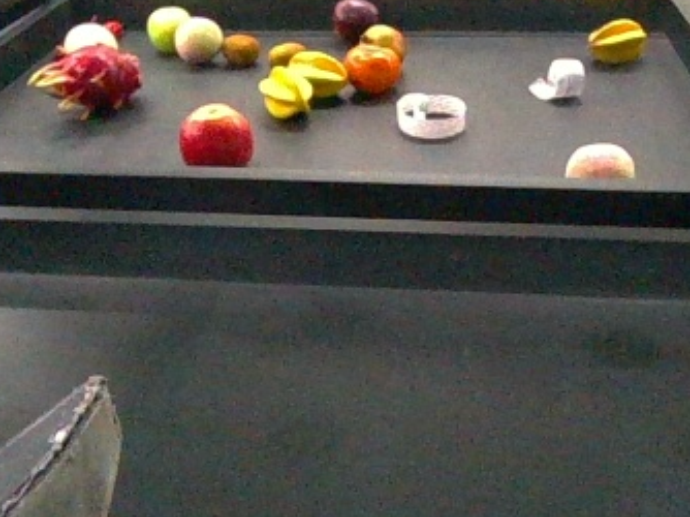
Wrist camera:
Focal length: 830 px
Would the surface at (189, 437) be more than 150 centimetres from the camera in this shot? no
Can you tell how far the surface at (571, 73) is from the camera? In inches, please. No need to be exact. 48 inches
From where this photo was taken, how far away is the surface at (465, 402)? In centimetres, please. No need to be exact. 70 centimetres
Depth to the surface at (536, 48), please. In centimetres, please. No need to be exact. 143 centimetres
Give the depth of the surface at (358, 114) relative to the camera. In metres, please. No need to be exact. 1.23 metres
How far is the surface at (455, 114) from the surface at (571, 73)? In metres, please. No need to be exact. 0.21 metres
